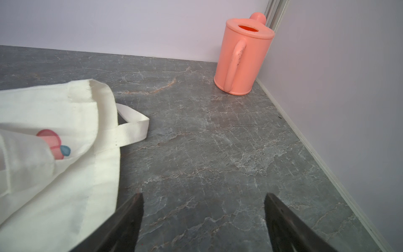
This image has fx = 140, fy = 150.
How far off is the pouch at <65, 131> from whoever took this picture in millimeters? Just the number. 153
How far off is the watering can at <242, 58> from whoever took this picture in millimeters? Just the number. 271
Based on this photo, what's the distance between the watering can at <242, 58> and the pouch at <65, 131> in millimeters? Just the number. 283
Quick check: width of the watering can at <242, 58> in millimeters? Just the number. 89
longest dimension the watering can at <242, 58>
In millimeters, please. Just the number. 202
